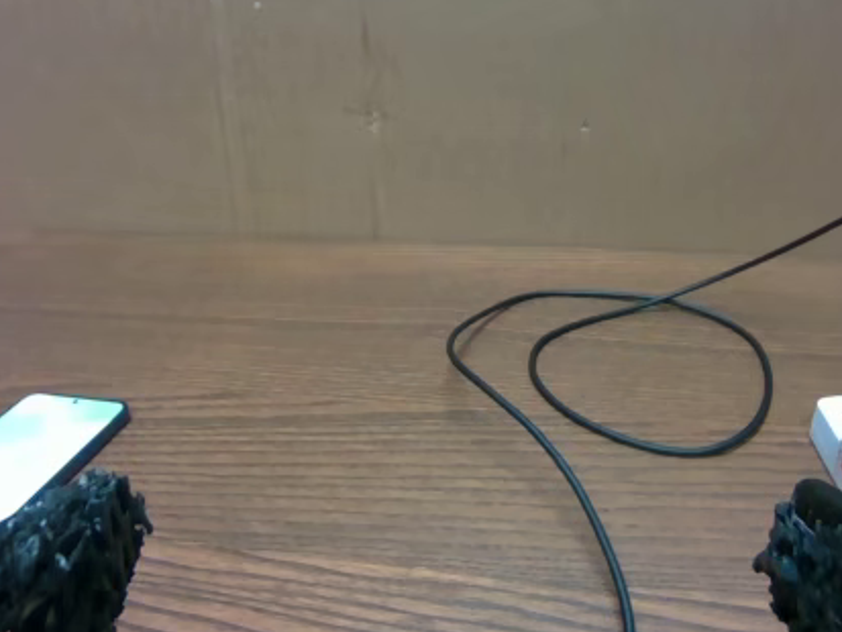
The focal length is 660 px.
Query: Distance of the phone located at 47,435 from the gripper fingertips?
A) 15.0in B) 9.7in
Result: A
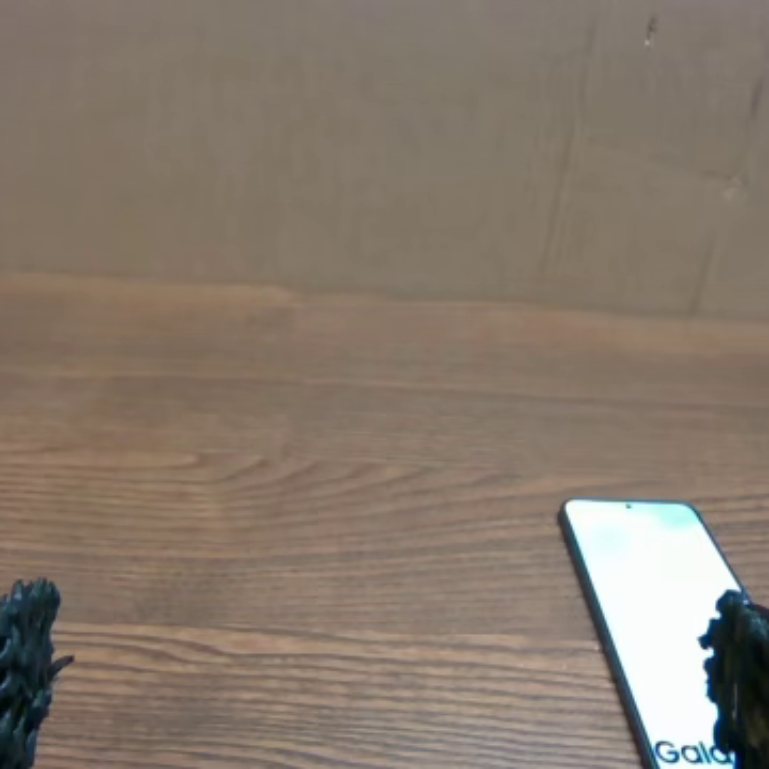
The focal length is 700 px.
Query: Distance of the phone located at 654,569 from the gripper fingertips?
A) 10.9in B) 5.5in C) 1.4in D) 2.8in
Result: A
